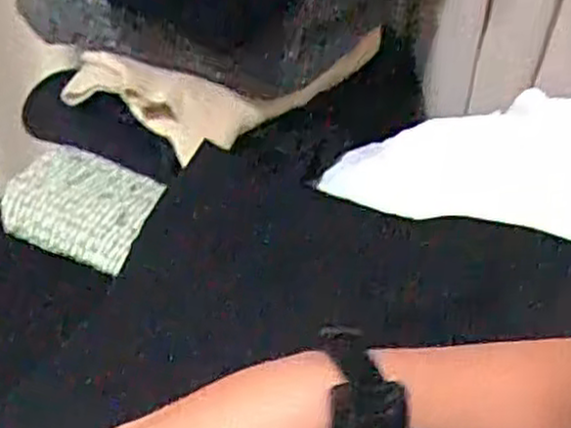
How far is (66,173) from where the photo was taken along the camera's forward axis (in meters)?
0.647

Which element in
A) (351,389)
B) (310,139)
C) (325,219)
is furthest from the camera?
(310,139)

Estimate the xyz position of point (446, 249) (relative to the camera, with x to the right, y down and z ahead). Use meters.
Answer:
(0.116, 0.026, 0.548)

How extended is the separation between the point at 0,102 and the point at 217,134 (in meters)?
0.519

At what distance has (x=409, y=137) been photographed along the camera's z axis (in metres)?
0.686

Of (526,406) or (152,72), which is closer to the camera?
(526,406)

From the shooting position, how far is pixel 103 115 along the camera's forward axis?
0.654m

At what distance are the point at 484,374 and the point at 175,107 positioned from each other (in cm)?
34.0

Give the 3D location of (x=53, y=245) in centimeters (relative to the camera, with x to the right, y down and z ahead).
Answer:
(-19.0, 2.6, 61.6)

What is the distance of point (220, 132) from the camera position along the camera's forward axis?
61.1 cm

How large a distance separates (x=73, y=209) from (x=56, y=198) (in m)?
0.020

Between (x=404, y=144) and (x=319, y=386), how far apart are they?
15.34 inches

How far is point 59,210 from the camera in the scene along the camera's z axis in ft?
2.018

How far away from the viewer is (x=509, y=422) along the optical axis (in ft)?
1.177

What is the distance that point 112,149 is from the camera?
661mm

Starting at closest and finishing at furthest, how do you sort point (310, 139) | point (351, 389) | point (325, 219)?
point (351, 389), point (325, 219), point (310, 139)

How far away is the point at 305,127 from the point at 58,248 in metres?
0.230

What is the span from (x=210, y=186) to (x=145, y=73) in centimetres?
10.4

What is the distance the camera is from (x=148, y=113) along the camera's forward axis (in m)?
0.621

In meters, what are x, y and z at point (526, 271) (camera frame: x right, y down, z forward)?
(0.171, 0.041, 0.538)

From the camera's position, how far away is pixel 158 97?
1.977 feet

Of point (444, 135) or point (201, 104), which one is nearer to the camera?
point (201, 104)
